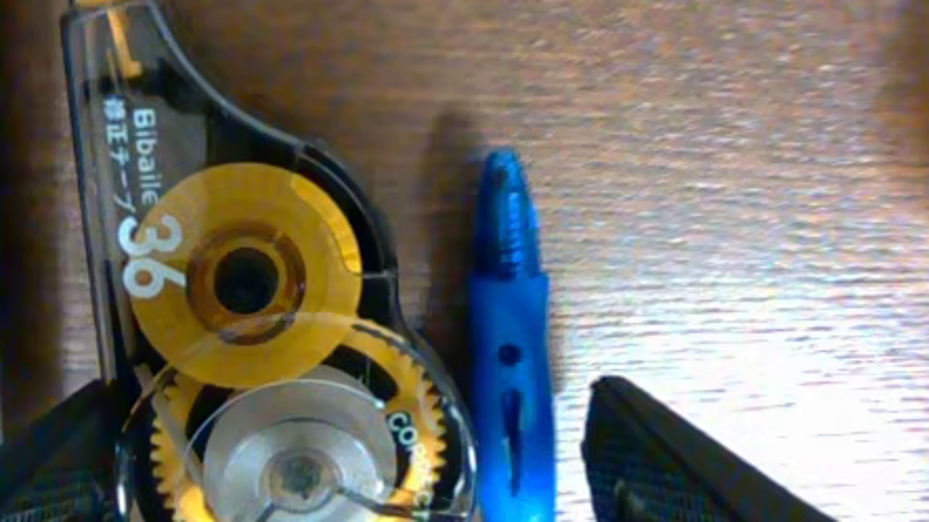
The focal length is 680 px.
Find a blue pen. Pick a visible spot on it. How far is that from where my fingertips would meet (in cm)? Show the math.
Where the fingertips would meet: pixel (359, 412), depth ≈ 9.5 cm
Blue pen: pixel (512, 361), depth ≈ 9.6 cm
Ahead = object depth − fingertip depth = 9.6 − 9.5 = 0.1 cm
Right of the fingertips ≈ 2.2 cm
Down from the fingertips ≈ -0.7 cm
Straight-line distance = √(ahead² + right² + down²) = √(0.1² + 2.2² + (-0.7)²) = 2.3 cm
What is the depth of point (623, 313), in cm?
10.5
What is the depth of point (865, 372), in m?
0.11
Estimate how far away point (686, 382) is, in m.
0.11
